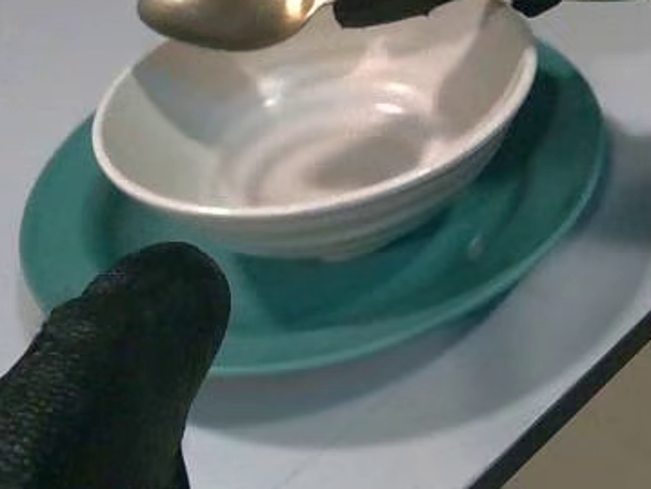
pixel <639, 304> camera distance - 232 millimetres
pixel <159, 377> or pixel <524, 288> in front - Pixel <159, 377>
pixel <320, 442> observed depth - 222 millimetres
